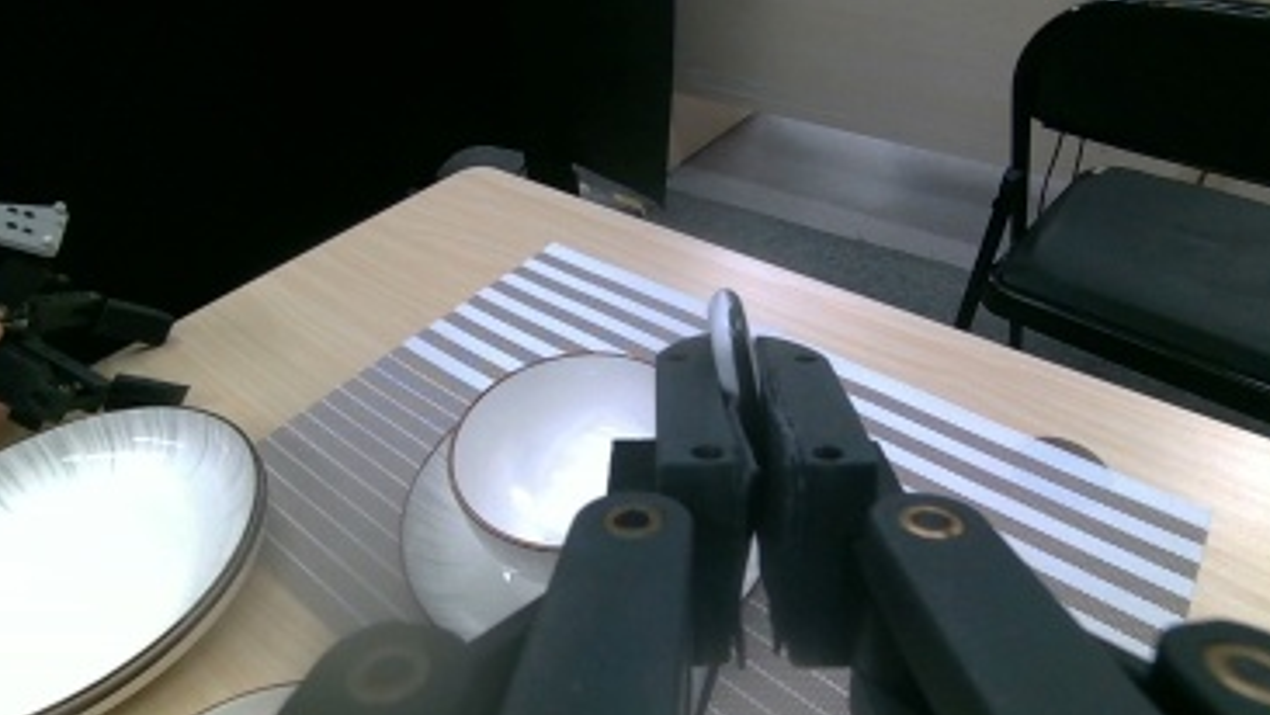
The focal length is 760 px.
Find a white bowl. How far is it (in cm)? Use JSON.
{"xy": [543, 421], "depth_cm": 36.7}
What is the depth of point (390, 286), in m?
0.56
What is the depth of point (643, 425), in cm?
37.0
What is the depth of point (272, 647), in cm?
34.4
